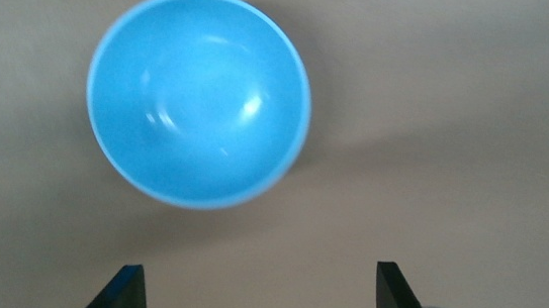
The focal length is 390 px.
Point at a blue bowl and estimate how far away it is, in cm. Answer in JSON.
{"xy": [199, 94], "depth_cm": 28.4}
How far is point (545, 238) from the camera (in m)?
0.337
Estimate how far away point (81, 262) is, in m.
0.314
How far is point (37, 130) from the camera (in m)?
0.291
